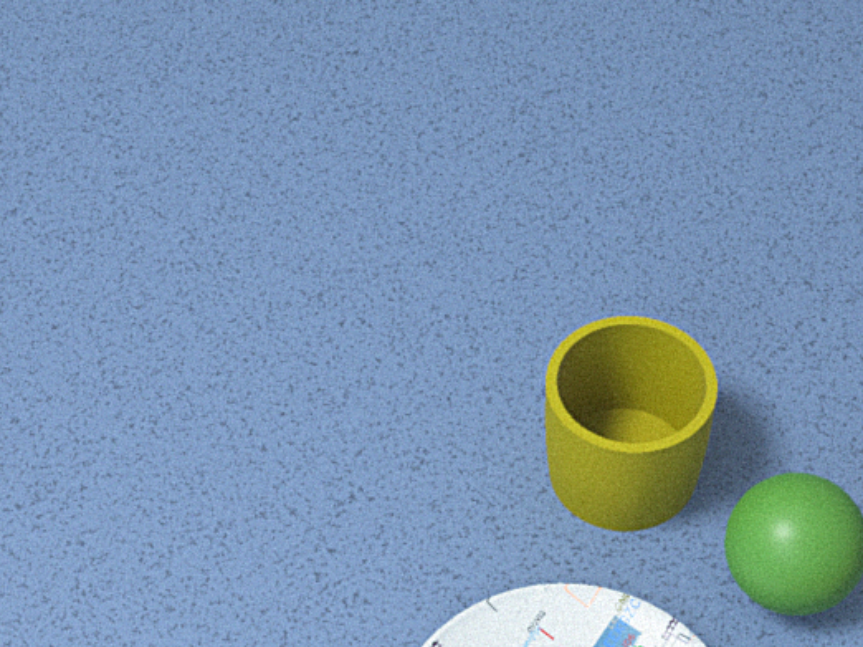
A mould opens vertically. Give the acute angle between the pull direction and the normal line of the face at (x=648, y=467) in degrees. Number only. 90
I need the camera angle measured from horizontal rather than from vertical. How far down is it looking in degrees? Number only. 51
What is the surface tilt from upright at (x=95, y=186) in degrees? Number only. 90
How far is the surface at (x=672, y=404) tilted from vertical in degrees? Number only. 3
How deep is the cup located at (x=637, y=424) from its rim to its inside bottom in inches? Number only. 2.1
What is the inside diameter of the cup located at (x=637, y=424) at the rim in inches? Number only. 2.3
